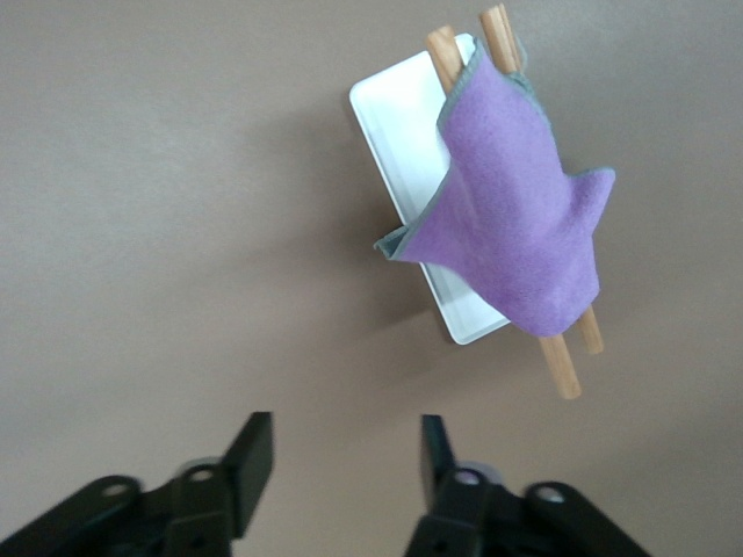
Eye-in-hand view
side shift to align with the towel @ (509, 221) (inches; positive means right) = 3.2
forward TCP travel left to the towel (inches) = 3.2
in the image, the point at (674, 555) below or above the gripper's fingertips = below
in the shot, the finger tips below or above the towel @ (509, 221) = below
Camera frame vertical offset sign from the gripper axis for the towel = up
